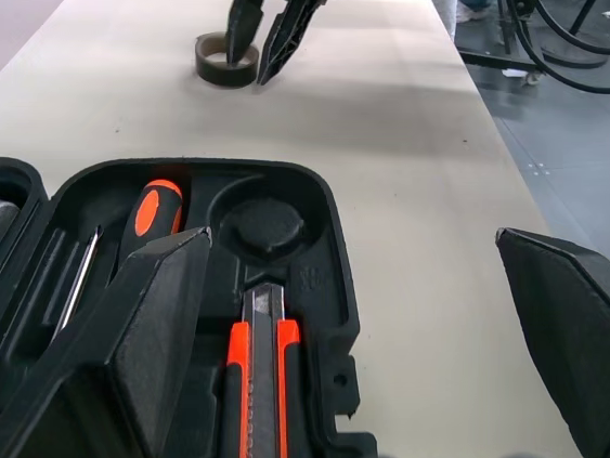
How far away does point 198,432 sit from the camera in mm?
147

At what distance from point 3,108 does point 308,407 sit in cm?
29.5

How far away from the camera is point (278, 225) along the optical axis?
21.3 centimetres

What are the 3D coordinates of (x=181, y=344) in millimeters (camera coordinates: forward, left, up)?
(84, 24, -23)

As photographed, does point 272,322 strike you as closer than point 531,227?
Yes

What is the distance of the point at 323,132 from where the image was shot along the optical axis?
0.291m

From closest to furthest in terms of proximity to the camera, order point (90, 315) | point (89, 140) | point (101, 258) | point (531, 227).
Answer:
point (90, 315), point (101, 258), point (531, 227), point (89, 140)

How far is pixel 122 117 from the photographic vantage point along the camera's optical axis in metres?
0.296

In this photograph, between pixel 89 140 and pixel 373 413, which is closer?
pixel 373 413

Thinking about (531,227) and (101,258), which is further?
(531,227)

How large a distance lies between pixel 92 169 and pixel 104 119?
90 mm

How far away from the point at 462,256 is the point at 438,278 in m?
0.022

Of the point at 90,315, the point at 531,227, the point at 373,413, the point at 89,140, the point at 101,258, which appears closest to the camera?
the point at 90,315

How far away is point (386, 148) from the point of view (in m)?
0.282

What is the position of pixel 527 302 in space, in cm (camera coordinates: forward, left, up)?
(8.7, -4.6, -1.5)

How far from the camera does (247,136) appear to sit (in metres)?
0.285

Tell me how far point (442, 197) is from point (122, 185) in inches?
7.07

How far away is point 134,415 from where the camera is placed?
0.211 ft

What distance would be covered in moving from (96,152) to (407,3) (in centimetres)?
35.7

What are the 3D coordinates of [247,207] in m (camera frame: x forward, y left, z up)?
(0.221, 0.029, 0.011)

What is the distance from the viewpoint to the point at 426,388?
0.177 metres

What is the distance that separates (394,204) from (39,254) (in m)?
0.180

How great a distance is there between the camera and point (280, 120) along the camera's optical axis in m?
0.298
